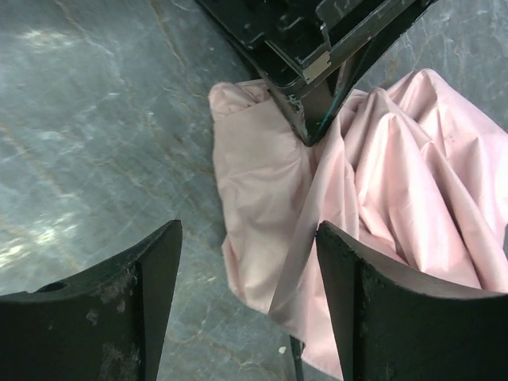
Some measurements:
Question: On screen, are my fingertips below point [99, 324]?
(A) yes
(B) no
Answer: B

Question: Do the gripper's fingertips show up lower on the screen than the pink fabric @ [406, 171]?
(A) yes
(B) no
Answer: A

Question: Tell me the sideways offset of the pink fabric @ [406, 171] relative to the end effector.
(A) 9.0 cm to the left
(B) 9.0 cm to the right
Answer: B

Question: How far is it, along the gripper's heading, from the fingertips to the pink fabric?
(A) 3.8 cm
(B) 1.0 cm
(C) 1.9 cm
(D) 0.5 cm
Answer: A

